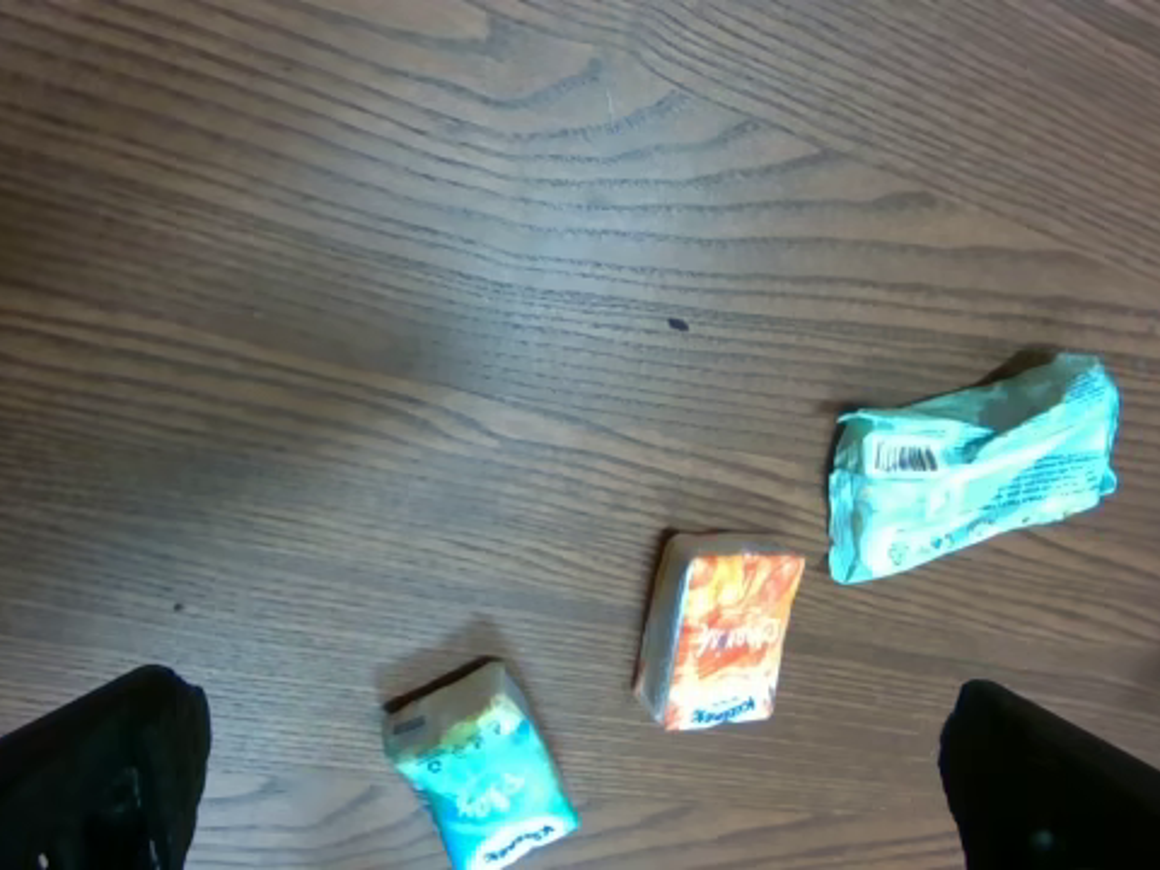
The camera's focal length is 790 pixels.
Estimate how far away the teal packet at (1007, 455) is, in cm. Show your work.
Real span: about 12.1 cm
Edge pixels: (832, 503), (1117, 426)
Apparent span = sqrt((1117 - 832)^2 + (503 - 426)^2) = 295 px
Depth = focal length * real span / apparent span = 790 * 12.1 / 295 = 32.4 cm
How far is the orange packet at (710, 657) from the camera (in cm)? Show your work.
Real span: about 7.8 cm
Edge pixels: (695, 729), (737, 536)
Apparent span = sqrt((737 - 695)^2 + (729 - 536)^2) = 198 px
Depth = focal length * real span / apparent span = 790 * 7.8 / 198 = 31.1 cm
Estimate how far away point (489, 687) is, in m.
0.292
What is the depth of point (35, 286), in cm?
23.5
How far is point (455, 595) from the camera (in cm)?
29.7
